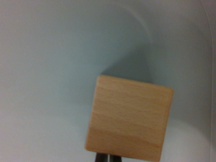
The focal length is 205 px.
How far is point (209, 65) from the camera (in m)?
0.15
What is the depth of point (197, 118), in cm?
15.7
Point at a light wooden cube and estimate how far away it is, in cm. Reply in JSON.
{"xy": [128, 116], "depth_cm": 11.8}
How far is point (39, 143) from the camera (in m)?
0.16
